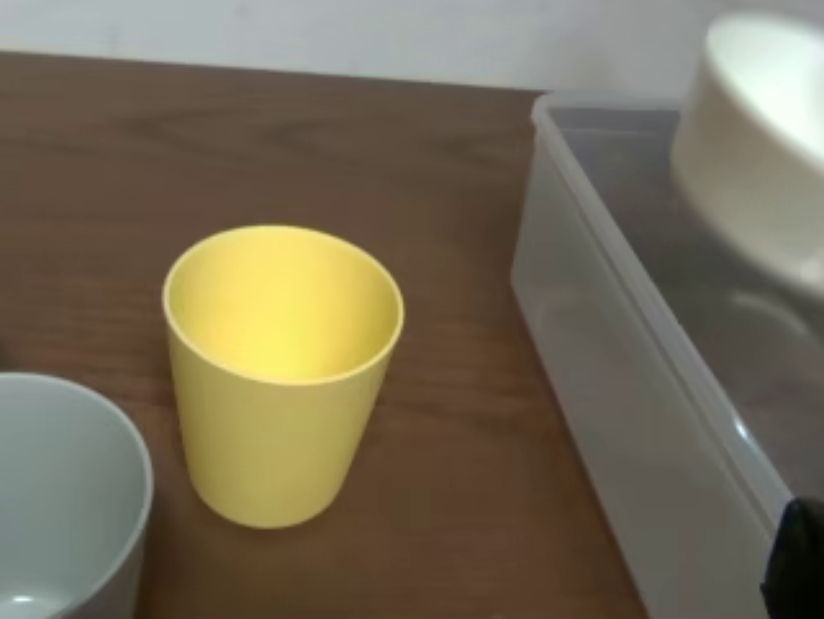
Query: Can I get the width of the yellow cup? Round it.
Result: Approximately 6 cm
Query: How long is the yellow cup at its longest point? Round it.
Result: Approximately 10 cm
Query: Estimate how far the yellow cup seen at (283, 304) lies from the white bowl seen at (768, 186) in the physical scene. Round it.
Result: Approximately 17 cm
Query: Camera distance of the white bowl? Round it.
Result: Approximately 27 cm
